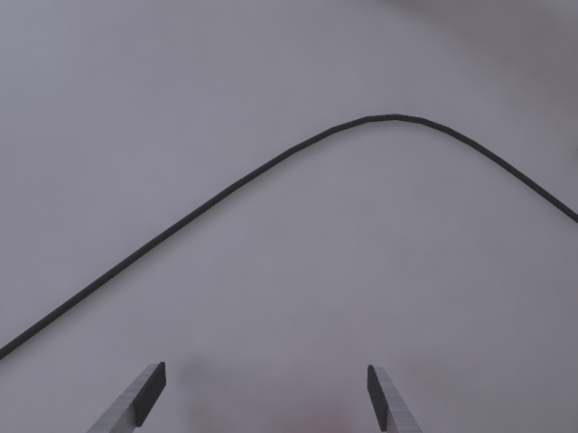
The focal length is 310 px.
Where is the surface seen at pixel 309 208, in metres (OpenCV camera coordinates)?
(0.009, -0.003, 0.143)

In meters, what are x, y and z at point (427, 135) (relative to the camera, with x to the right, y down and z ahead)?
(0.072, -0.042, 0.164)

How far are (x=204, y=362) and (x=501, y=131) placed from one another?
0.610 feet

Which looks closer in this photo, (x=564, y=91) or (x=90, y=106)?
(x=90, y=106)

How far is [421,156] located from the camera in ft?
0.522

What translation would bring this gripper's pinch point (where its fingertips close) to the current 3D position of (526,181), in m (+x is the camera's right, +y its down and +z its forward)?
(0.128, -0.072, 0.051)

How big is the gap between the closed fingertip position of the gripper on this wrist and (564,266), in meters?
0.147

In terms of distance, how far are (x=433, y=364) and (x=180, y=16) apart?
0.209 metres

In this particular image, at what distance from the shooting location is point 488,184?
15.9 cm

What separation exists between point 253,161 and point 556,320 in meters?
0.154

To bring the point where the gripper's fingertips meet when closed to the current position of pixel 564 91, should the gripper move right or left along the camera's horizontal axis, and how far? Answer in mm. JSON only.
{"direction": "right", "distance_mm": 170}

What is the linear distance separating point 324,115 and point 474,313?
0.378 ft

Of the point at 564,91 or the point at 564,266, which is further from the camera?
the point at 564,91

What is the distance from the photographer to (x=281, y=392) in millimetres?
118

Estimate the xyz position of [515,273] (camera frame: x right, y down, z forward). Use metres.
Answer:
(0.104, 0.026, 0.145)

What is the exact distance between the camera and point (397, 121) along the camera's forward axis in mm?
164

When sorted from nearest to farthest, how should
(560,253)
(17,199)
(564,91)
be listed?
(17,199), (560,253), (564,91)

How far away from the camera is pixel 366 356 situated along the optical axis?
12.6 cm

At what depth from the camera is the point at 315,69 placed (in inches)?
6.65

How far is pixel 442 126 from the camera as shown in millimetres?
163

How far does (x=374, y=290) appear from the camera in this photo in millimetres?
135

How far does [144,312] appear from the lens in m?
0.122

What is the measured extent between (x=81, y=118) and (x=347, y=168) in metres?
0.125

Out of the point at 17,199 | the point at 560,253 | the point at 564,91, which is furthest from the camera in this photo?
the point at 564,91

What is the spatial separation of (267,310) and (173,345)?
38mm

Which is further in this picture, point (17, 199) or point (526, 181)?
point (526, 181)
